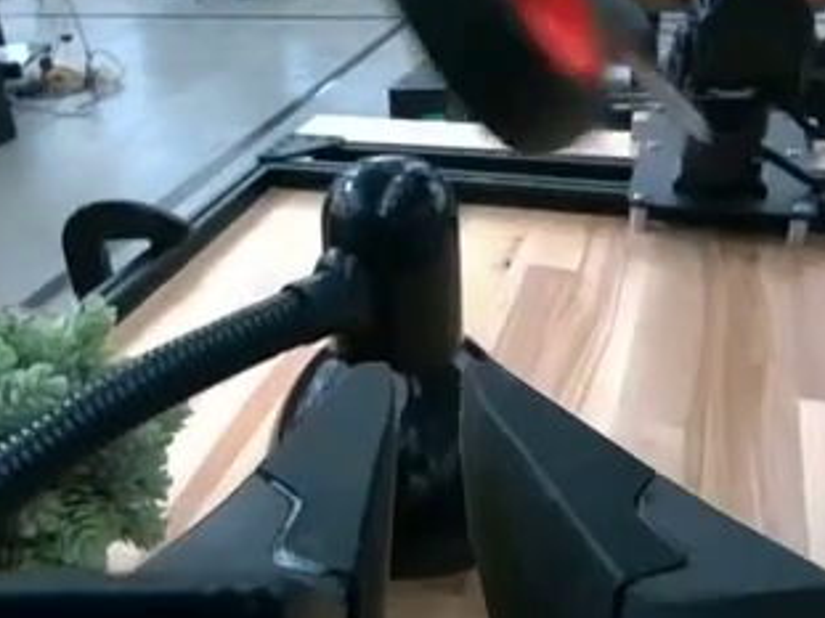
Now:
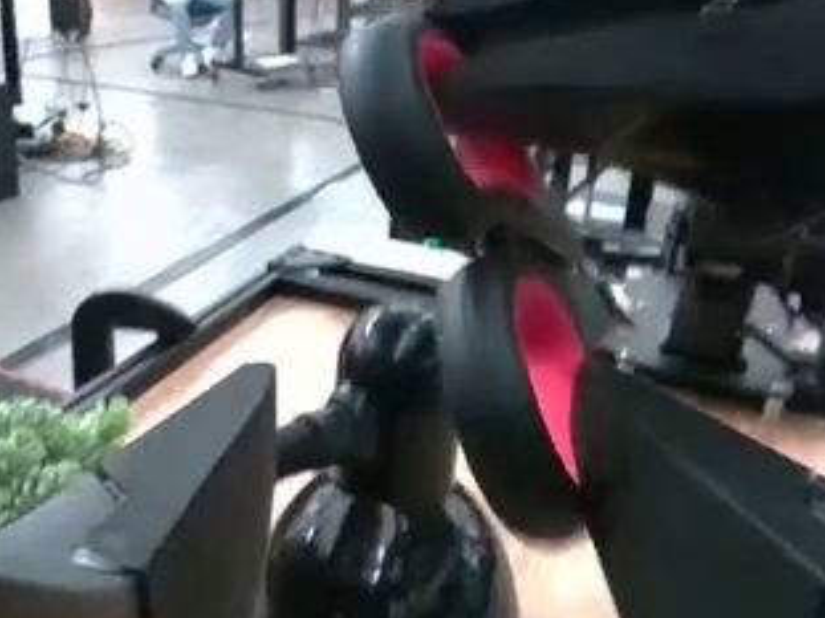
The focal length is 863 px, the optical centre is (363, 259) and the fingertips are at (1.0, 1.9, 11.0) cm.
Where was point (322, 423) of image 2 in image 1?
[309, 291]
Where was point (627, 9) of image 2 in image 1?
out of view
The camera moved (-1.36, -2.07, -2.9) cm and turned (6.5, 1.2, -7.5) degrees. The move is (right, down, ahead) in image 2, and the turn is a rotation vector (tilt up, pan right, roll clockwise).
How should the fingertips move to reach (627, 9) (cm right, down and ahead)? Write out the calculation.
Match in image 1: out of view, so can't triangulate
Estimated depth ≈ 13.0 cm
Right of the camera = (x − centre x) × depth / focal length = (627 − 363) × 13.0 / 863 = 4.0 cm
Down from the camera = (y − centre y) × depth / focal length = (9 − 259) × 13.0 / 863 = -3.8 cm
Offset = (right, down, depth) − fingertips = (4.0, -3.8, 13.0) − (1.0, 1.9, 11.0) = (3.0, -5.7, 2.0) cm
Would closing now pinch that exact spot? no
